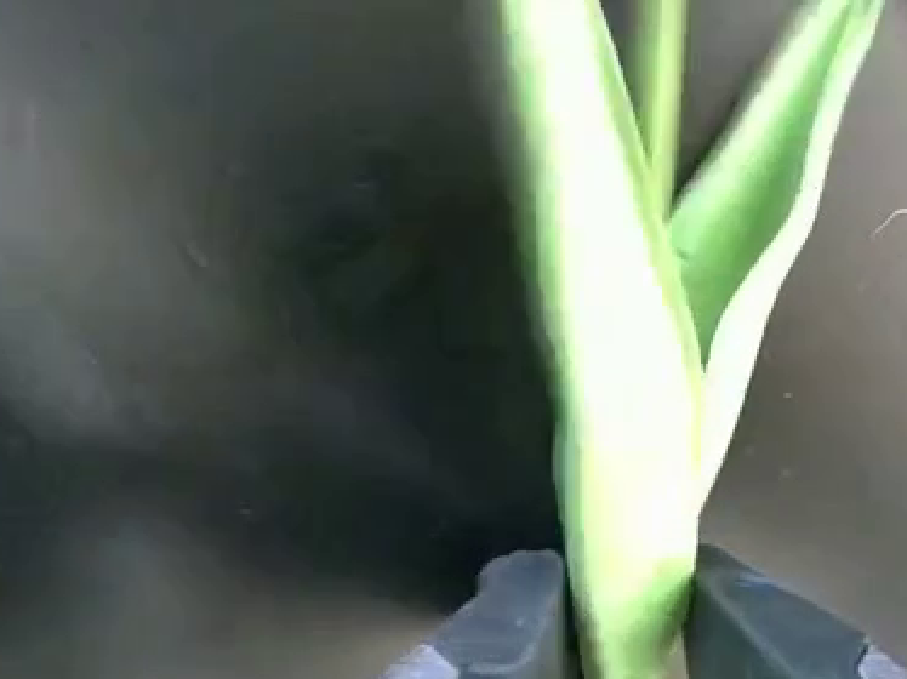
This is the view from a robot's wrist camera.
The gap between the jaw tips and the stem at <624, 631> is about 0.021 meters.
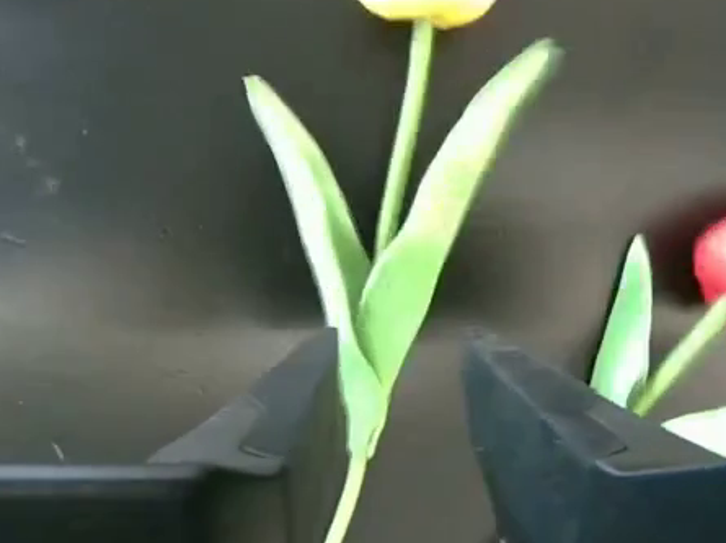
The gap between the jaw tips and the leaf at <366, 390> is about 0.024 meters.
